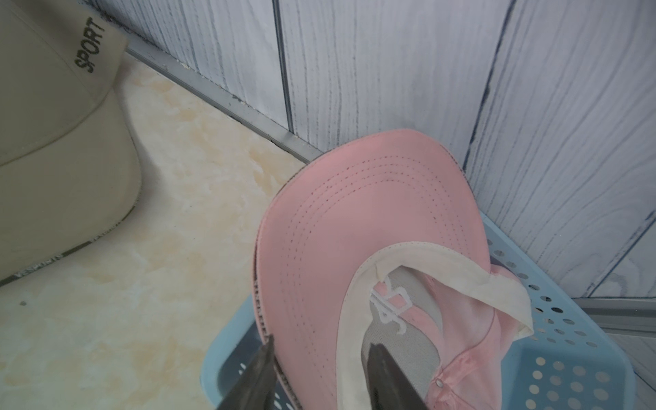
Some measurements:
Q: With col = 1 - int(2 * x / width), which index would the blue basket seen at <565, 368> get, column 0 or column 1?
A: column 0
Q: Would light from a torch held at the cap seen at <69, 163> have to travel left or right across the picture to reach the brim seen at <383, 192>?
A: right
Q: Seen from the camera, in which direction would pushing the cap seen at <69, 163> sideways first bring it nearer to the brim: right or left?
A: right
